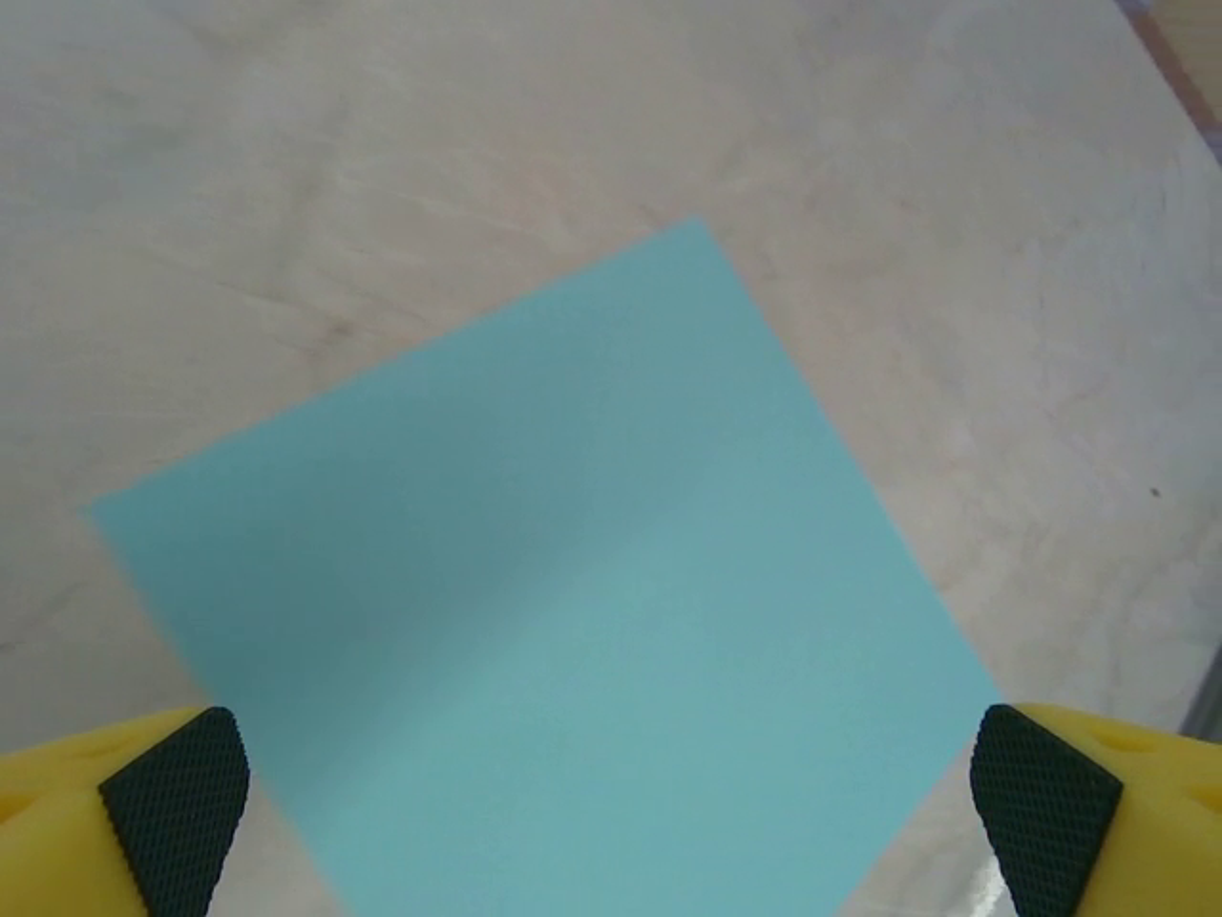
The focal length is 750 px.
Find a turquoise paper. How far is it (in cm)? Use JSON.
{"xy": [566, 629], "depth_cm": 19.1}
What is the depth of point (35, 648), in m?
0.145
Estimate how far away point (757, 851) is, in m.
0.198
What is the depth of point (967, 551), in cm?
26.0
